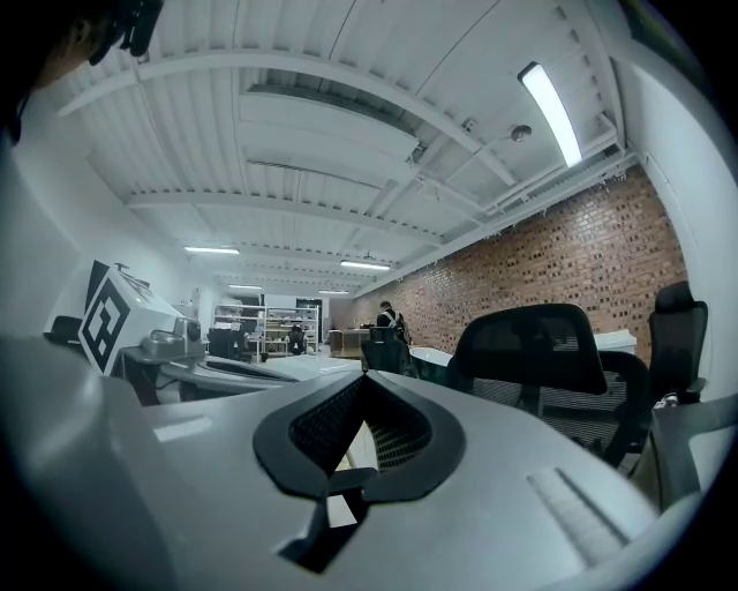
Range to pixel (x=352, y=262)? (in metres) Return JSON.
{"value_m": 3.730}
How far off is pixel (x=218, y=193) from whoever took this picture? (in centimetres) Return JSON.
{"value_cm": 179.9}
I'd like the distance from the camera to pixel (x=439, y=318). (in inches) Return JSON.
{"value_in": 129.4}
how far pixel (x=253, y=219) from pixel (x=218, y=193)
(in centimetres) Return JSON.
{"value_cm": 79.4}
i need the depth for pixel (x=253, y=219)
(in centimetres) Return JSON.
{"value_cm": 257.4}
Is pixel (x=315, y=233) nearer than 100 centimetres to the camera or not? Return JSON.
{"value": false}
